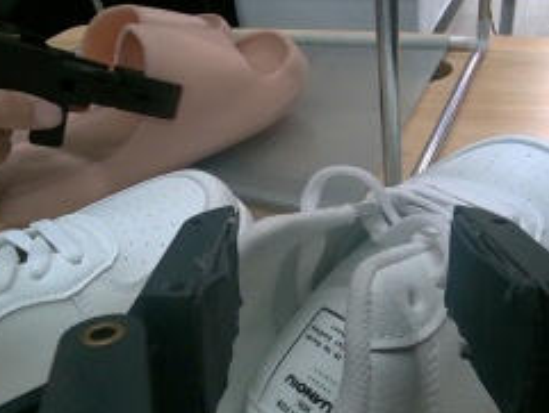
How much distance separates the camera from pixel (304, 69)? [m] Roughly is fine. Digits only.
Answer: 0.39
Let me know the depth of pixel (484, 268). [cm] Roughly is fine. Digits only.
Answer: 8
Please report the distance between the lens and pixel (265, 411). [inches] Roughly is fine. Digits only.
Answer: 6
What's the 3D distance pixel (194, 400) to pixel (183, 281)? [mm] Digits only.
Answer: 18
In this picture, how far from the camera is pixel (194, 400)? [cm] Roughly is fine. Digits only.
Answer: 7
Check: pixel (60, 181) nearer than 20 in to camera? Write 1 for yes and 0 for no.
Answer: 1
